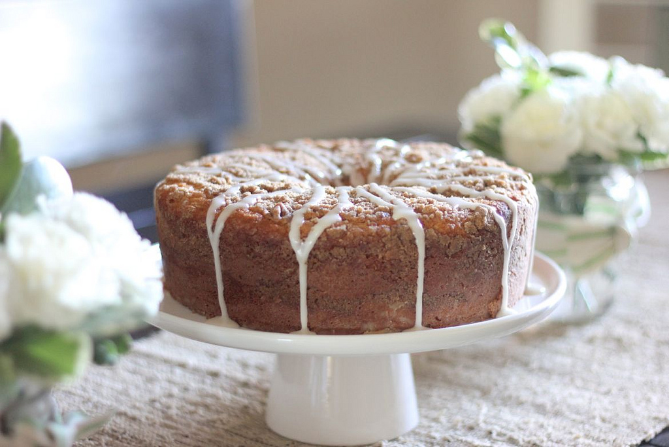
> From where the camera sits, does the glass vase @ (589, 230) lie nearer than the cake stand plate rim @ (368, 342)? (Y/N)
N
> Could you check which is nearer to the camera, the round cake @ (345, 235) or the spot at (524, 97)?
the round cake @ (345, 235)
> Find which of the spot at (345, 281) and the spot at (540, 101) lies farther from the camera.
the spot at (540, 101)
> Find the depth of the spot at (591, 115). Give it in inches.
around 38.1 inches
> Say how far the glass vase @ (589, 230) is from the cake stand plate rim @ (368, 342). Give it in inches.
around 13.8 inches
